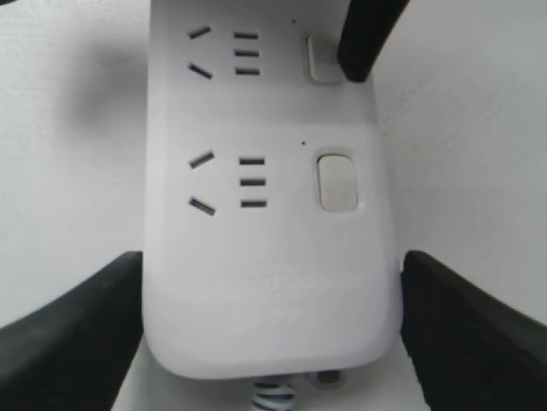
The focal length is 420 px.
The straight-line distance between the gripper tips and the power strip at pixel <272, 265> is 0.5 inches.
